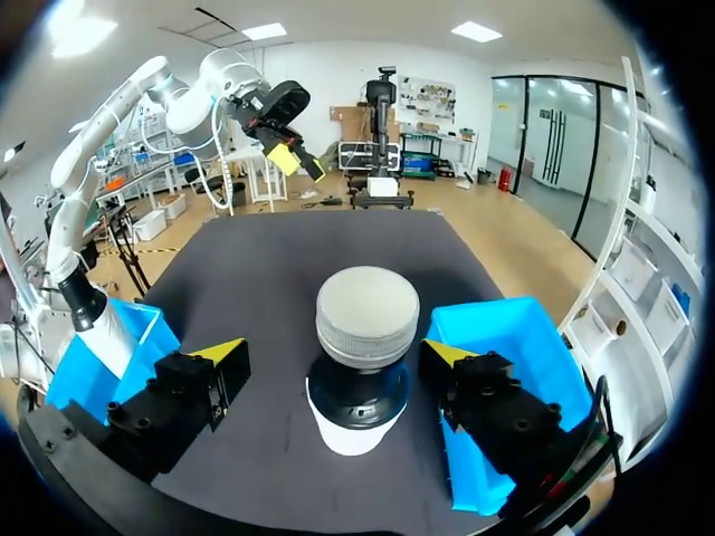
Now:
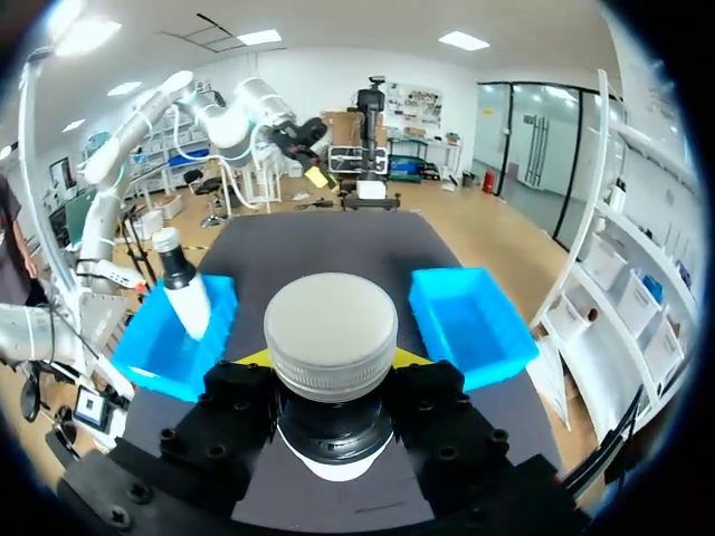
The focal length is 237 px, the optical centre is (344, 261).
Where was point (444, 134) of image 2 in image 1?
[458, 130]
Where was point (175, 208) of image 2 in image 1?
[179, 207]
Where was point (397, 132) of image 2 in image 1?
[409, 127]
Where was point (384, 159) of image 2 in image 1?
[397, 155]
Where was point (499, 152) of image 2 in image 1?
[516, 148]
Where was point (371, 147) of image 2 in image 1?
[382, 142]
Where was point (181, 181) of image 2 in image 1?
[184, 180]
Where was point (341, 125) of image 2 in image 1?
[351, 120]
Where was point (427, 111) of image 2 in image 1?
[440, 105]
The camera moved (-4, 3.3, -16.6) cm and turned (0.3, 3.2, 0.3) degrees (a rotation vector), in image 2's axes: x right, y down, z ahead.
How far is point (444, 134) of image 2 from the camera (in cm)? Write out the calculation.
Same point in image 1: (458, 130)
Lens distortion: too large to triangulate
Depth by eye ≈ 395.8 cm
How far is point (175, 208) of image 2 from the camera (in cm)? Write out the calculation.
Same point in image 1: (179, 207)
Lens distortion: too large to triangulate
Depth by eye ≈ 258.2 cm
